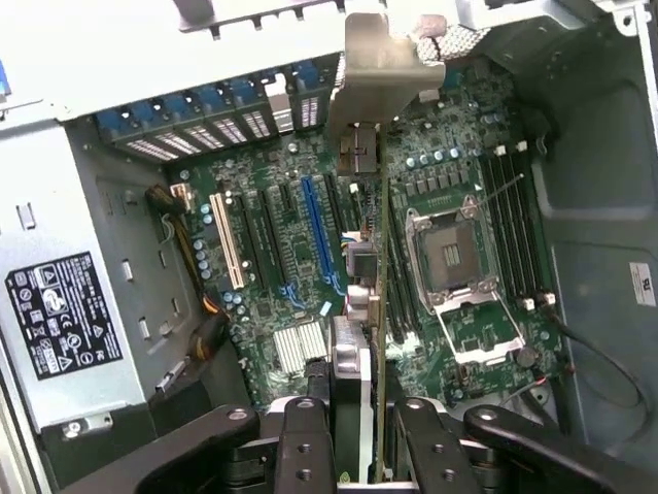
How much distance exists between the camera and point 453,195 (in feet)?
1.234

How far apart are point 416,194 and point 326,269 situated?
0.353ft

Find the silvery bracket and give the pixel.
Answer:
(386, 71)

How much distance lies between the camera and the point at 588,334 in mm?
353

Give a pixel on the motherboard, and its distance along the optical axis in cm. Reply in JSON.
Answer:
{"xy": [298, 257], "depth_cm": 37.3}

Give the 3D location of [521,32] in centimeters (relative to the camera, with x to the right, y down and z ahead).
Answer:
(12.9, -14.4, 27.1)

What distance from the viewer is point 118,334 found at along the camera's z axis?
22.8 cm

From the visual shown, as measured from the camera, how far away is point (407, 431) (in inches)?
3.61

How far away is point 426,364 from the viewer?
1.266 ft

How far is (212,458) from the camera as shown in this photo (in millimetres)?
89

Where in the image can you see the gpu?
(376, 288)

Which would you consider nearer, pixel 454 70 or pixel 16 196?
pixel 16 196

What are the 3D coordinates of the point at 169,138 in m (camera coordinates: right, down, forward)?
(-0.113, -0.076, 0.285)

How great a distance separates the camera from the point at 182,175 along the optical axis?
0.362m

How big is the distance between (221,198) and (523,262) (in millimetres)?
284

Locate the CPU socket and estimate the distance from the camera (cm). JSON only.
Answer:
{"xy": [452, 257], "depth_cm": 38.0}

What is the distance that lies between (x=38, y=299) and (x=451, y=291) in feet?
1.043

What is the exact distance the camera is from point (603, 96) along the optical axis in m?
0.268

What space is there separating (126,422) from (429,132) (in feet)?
1.069

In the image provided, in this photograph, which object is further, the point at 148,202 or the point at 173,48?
the point at 173,48

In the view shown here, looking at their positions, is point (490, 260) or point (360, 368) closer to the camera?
point (360, 368)
